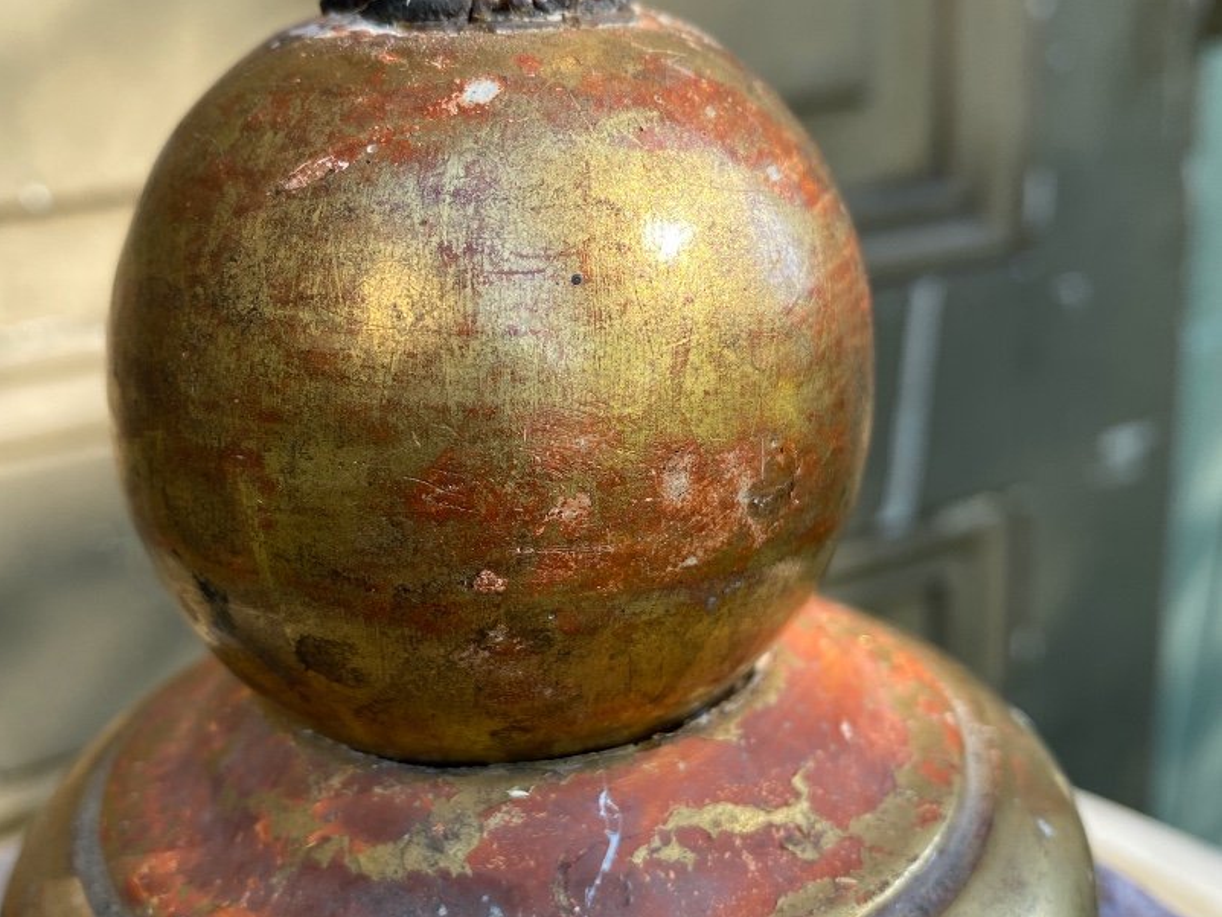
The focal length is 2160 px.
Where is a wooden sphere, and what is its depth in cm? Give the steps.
Pixel: (491, 377)
Opposite edges: (118, 404), (869, 354)
Apparent size = √((869 - 118)² + (404 - 354)²) = 753 px
Actual size ≈ 10.4 cm
Distance from the camera = focal length · actual size / apparent size = 2160 · 10.4 / 753 = 29.8 cm
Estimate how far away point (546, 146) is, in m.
0.29
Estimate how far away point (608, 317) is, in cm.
28.9
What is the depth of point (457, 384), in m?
0.29
